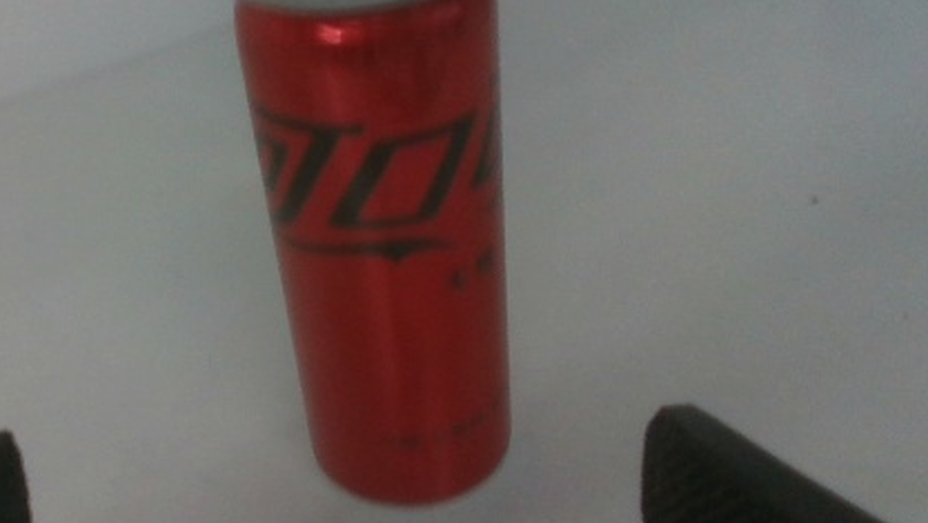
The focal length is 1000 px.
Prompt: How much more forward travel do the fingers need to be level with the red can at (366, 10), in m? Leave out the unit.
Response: 0.091

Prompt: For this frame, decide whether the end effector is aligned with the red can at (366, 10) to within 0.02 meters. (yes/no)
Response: No.

